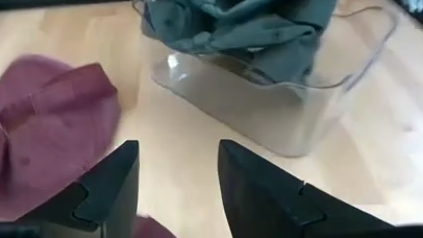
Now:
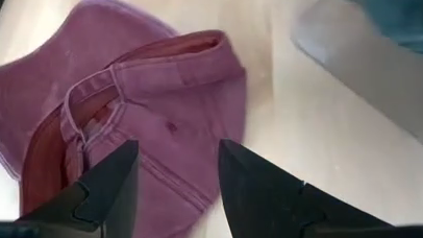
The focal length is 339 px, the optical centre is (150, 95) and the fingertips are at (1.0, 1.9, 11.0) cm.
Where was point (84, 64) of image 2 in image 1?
[13, 98]
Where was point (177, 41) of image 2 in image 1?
[72, 71]
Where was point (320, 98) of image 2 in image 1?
[168, 108]
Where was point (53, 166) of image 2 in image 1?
out of view
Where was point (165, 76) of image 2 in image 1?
[64, 95]
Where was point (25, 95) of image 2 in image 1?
out of view
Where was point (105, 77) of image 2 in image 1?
[26, 100]
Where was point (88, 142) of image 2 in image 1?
[10, 139]
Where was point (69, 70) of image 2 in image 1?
[1, 102]
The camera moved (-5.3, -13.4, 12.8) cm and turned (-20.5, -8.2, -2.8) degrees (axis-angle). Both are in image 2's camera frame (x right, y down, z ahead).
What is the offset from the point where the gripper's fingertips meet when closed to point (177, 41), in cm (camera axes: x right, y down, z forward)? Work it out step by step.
Match in image 1: (72, 71)
Lens distortion: small
Without the rotation = (72, 71) rotated by (20.5, 8.2, 2.8) degrees = (122, -61)
Disparity in y = -61 - 41 = -102 px
Pixels from centre = -61 - 95 = -156 px
Depth = (focal length * move down - pixels from centre * move ahead) / disparity = (339 * (-13.4) - (-156) * 12.8) / (-102) = (-4542.6 - (-1996.8)) / (-102) = -2545.8 / (-102) = 25.0 cm
Right of the camera = (x - centre x) * depth / focal length = (177 - 150) * 25.0 / 339 = 2.0 cm
Down from the camera = (y - centre y) * depth / focal length = (41 - 95) * 25.0 / 339 = -4.0 cm
From the fingertips = (right, down, depth) - fingertips = (2.0, -4.0, 25.0) - (1.0, 1.9, 11.0) = (1.0, -5.9, 14.0) cm
If I closed now, would that point be between the fingertips? no
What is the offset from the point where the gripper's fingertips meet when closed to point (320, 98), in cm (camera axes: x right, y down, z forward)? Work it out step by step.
Match in image 1: (168, 108)
Lens distortion: small
Without the rotation = (168, 108) rotated by (20.5, 8.2, 2.8) degrees = (223, -16)
Disparity in y = -16 - 98 = -114 px
Pixels from centre = -16 - 95 = -111 px
Depth = (focal length * move down - pixels from centre * move ahead) / disparity = (339 * (-13.4) - (-111) * 12.8) / (-114) = (-4542.6 - (-1420.8)) / (-114) = -3121.8 / (-114) = 27.4 cm
Right of the camera = (x - centre x) * depth / focal length = (320 - 150) * 27.4 / 339 = 13.7 cm
Down from the camera = (y - centre y) * depth / focal length = (98 - 95) * 27.4 / 339 = 0.2 cm
From the fingertips = (right, down, depth) - fingertips = (13.7, 0.2, 27.4) - (1.0, 1.9, 11.0) = (12.7, -1.7, 16.4) cm
If I closed now, would that point be between the fingertips? no
